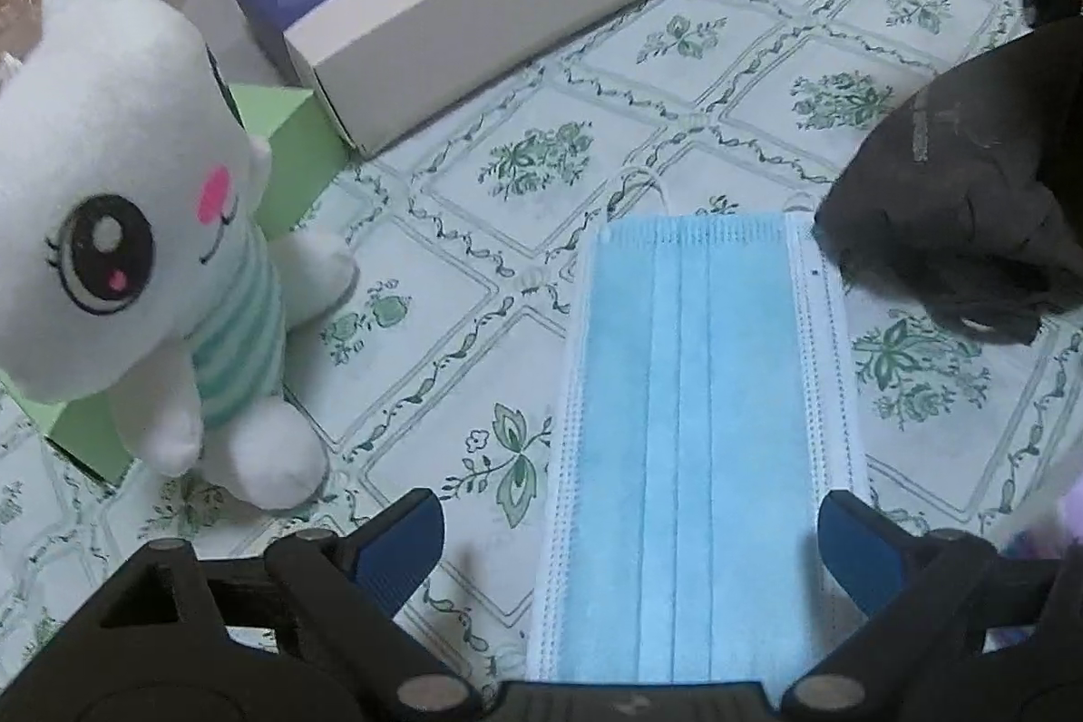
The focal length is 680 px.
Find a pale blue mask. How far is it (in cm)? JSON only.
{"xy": [706, 433], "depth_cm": 19.9}
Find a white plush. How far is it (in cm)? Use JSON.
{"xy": [116, 215], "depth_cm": 12.2}
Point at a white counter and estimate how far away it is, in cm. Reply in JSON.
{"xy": [742, 61], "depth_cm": 29.7}
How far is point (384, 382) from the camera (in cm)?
22.6
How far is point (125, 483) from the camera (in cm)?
21.1
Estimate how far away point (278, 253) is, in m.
0.227
